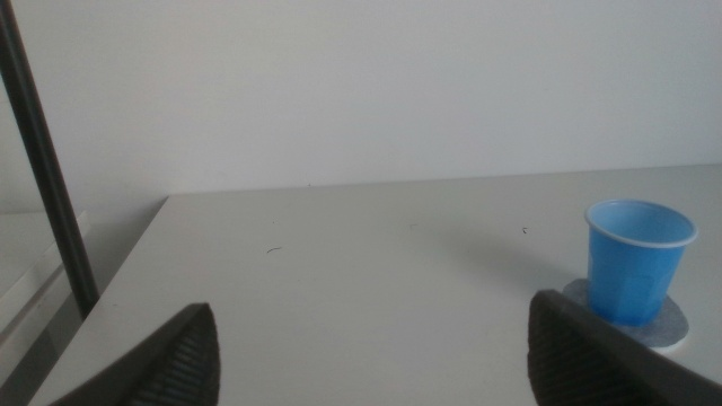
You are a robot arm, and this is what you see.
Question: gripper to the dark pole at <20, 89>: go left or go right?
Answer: left

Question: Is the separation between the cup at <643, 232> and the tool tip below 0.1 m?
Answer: No

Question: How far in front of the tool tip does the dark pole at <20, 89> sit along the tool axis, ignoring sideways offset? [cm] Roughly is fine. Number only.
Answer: 28

